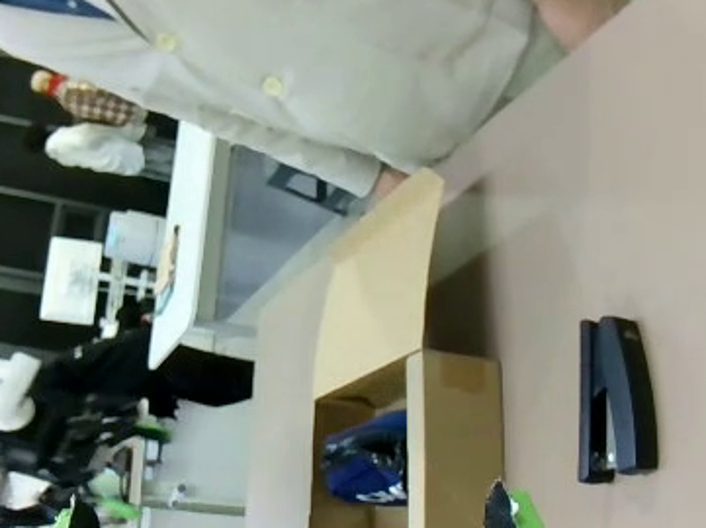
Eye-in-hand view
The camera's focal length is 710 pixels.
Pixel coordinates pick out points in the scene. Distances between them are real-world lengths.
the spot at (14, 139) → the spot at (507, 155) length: 21.3 feet
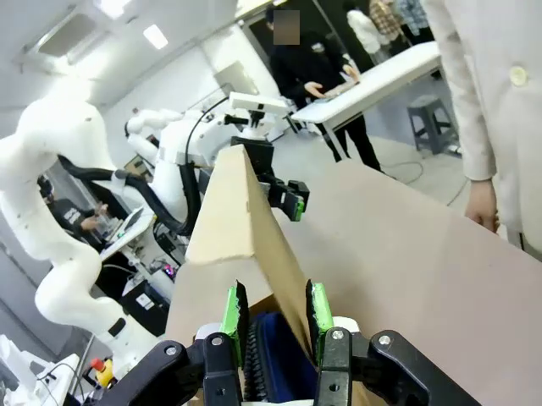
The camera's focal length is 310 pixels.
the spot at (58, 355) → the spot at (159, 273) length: 6.8 feet
